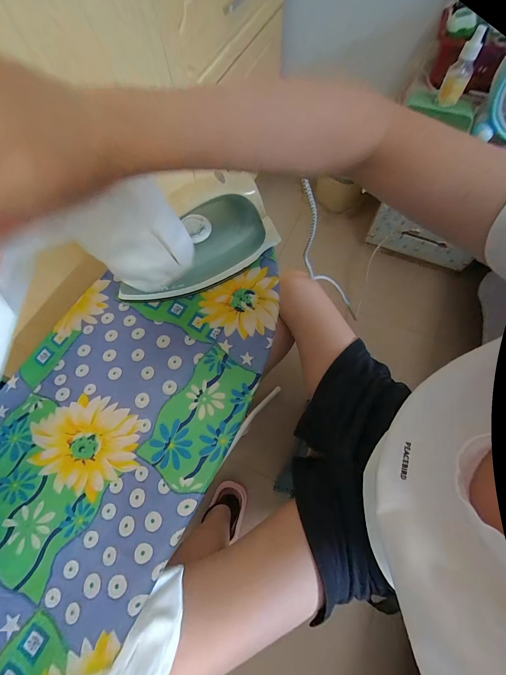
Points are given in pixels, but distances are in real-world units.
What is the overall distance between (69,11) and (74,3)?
0.011 m

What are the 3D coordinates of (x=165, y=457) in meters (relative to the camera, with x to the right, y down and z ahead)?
(-0.103, 0.141, 0.333)

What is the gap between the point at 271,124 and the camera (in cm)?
22.1

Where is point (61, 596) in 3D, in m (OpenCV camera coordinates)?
(-0.194, 0.263, 0.288)

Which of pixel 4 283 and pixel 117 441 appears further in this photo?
pixel 117 441

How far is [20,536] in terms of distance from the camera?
0.307 meters

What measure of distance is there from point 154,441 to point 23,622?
20.0 cm

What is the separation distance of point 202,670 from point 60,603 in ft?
0.623

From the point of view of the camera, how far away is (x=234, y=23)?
0.653 meters

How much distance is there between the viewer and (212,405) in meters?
0.353

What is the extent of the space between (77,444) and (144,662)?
231 mm

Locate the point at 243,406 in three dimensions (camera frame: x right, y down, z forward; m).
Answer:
(-0.012, 0.086, 0.352)

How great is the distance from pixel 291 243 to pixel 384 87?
1.883ft

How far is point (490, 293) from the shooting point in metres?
1.290

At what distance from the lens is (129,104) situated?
17.6cm

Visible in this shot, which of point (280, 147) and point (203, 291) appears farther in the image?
point (203, 291)

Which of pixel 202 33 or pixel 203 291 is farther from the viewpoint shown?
pixel 202 33

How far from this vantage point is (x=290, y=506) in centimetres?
46.7

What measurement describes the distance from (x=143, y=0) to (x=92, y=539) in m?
0.720

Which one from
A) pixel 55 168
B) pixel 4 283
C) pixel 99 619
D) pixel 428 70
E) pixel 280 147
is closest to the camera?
pixel 55 168

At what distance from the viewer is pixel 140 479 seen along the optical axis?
12.81 inches

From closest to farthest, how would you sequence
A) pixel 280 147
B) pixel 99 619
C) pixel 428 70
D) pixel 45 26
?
pixel 280 147 < pixel 99 619 < pixel 45 26 < pixel 428 70

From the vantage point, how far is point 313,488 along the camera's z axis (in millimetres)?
536
